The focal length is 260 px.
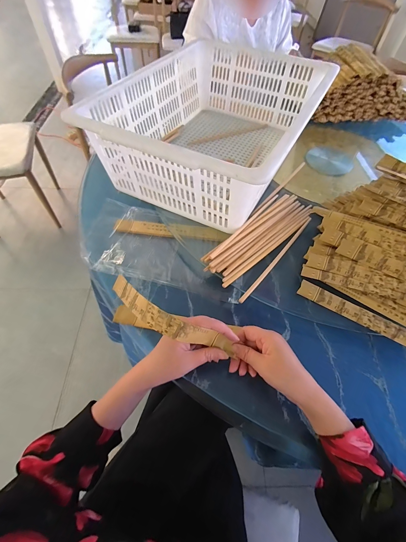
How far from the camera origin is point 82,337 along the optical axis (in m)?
1.136

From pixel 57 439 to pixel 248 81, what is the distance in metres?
0.865

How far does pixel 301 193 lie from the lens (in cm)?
58.8

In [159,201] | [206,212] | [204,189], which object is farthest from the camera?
[159,201]

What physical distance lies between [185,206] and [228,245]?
120 millimetres

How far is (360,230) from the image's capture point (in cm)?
44.8

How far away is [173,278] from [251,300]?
154 millimetres

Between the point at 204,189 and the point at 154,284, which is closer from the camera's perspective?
the point at 204,189

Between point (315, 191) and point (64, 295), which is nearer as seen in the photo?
point (315, 191)

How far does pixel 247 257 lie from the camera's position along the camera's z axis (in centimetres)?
46.8

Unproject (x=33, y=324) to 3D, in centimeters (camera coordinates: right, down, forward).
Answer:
(-78.1, 24.4, 117.5)

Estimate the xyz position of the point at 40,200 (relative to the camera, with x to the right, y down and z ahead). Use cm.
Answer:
(-88.2, -37.9, 138.3)

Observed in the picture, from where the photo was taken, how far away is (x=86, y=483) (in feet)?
1.180

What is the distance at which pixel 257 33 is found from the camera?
940 mm

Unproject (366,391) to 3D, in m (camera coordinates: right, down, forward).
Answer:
(0.249, 0.184, 0.388)

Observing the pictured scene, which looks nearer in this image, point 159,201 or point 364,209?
point 364,209

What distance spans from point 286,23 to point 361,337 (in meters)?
1.155

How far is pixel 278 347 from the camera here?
35.4 centimetres

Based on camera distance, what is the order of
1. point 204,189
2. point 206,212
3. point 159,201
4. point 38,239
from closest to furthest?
1. point 204,189
2. point 206,212
3. point 159,201
4. point 38,239

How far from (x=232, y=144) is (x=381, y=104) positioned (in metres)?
0.433

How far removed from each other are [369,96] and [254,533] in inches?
42.15

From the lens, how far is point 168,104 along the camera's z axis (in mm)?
640

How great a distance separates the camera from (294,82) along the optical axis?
626 mm
